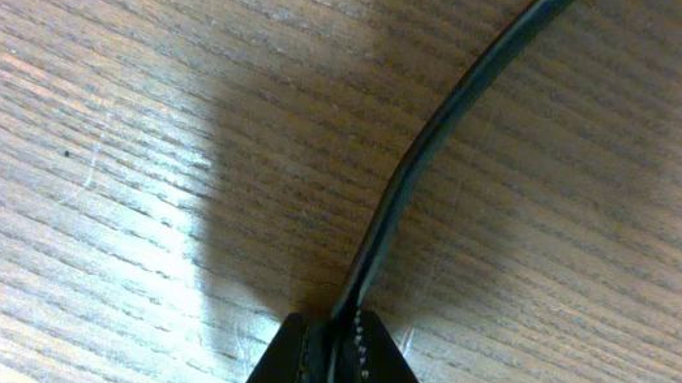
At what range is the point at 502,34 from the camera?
7.6cm

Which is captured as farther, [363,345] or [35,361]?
[35,361]

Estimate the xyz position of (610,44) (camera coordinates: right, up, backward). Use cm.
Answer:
(4.9, 2.7, -7.7)

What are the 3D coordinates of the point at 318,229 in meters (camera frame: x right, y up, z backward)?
(-0.005, -0.008, -0.088)

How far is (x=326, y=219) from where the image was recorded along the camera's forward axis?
0.087m

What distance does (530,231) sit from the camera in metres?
0.088

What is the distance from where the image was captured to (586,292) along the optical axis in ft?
0.305

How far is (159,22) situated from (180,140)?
2.2 centimetres

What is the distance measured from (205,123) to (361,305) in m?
0.050

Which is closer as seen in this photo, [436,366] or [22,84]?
[22,84]

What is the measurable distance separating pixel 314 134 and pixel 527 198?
45 mm

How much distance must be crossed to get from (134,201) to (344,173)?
0.142ft

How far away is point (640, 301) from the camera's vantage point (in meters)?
0.094

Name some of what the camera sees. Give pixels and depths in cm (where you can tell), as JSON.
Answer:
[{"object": "desk", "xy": [68, 107], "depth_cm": 8.0}, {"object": "black cable", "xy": [463, 95]}]

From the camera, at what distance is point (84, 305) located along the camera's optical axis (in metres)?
0.093

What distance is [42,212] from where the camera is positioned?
0.086m

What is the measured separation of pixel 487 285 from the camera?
92 mm
